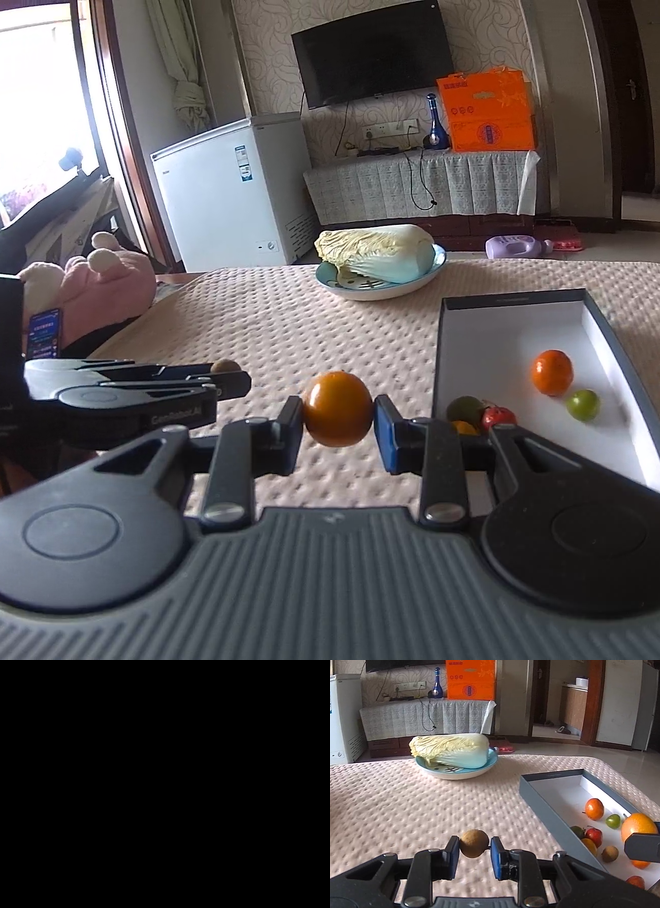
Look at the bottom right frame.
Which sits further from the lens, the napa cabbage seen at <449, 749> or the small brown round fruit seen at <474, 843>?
The napa cabbage.
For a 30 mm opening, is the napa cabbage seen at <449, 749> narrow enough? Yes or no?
No.
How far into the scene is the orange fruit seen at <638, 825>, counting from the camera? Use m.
0.110 m.
